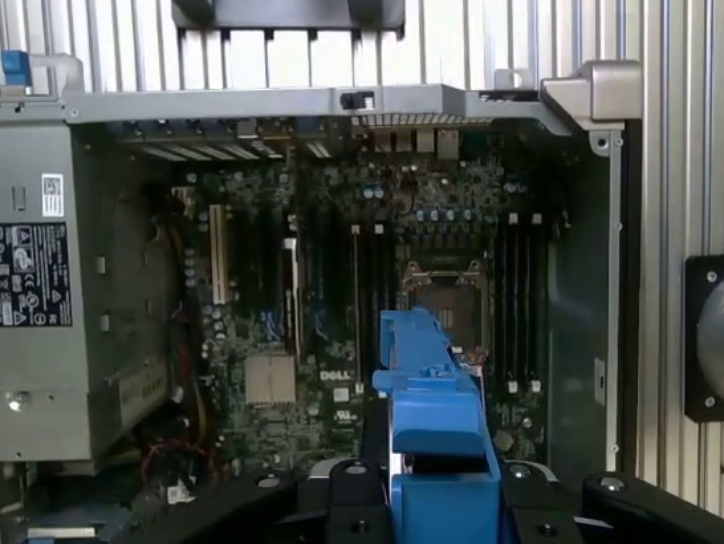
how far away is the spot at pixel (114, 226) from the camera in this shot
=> 37.0 cm
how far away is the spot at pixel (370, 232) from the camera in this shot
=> 46.4 cm
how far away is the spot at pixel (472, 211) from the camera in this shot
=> 46.3 cm
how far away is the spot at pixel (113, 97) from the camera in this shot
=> 31.5 cm
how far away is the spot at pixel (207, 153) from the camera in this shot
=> 41.7 cm
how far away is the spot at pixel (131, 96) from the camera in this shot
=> 31.5 cm
